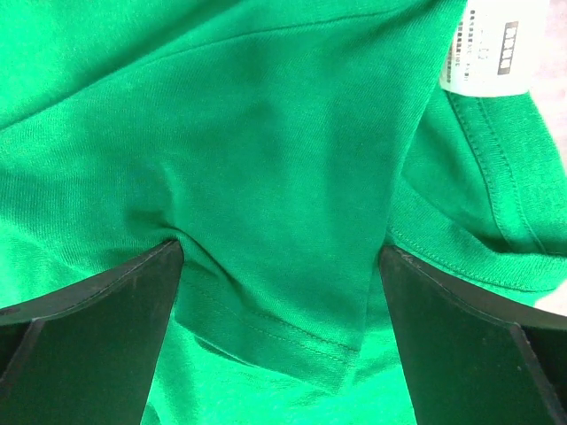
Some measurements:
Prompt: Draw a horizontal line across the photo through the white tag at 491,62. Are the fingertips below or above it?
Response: Below.

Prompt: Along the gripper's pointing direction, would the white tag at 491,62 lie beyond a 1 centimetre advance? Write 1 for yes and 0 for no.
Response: 1

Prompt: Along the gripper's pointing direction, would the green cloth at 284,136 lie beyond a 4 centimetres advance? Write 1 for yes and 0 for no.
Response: 0

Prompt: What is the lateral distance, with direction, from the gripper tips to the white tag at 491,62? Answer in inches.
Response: Right: 2.8 inches.

